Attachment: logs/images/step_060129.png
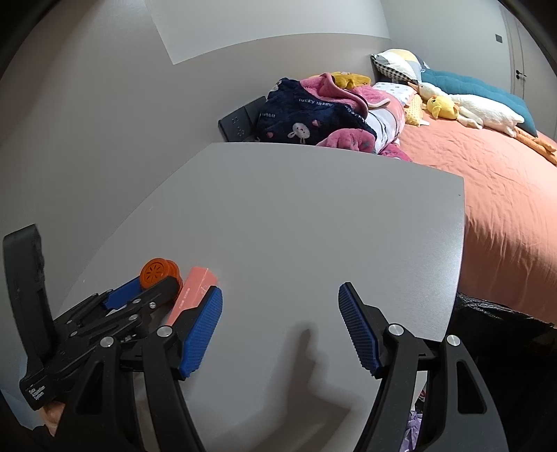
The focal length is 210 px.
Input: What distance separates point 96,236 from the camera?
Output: roughly 12.2 inches
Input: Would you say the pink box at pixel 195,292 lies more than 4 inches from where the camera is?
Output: yes
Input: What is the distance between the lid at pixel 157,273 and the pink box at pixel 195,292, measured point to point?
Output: roughly 1.8 inches
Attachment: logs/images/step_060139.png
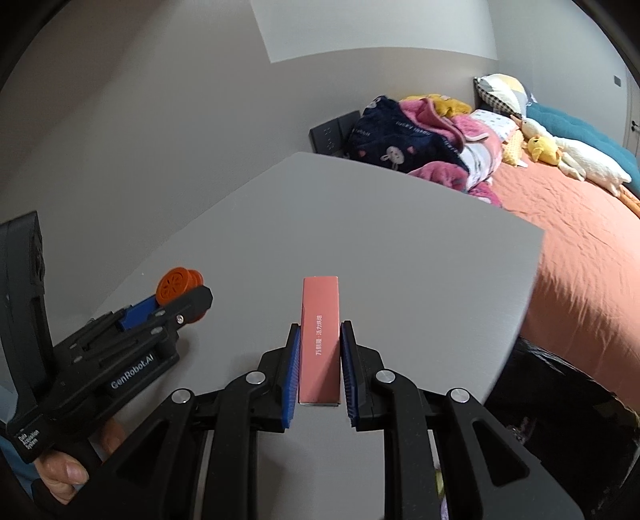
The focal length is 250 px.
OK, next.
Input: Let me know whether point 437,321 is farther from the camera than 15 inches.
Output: no
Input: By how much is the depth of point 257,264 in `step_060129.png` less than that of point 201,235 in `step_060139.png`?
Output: 7.2 inches
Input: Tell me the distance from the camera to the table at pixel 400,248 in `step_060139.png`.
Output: roughly 10.0 inches
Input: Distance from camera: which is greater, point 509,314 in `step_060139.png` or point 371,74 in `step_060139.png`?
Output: point 371,74 in `step_060139.png`
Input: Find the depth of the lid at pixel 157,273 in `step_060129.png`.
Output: roughly 6.9 inches
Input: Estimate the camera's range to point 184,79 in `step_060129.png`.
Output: roughly 13.3 inches
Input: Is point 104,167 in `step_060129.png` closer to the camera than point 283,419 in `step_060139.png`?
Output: no
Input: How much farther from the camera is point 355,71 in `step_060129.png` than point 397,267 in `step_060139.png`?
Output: 26.3 inches
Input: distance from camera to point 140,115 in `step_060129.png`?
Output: roughly 12.0 inches
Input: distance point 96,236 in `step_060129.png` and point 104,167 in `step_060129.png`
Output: roughly 5.4 inches
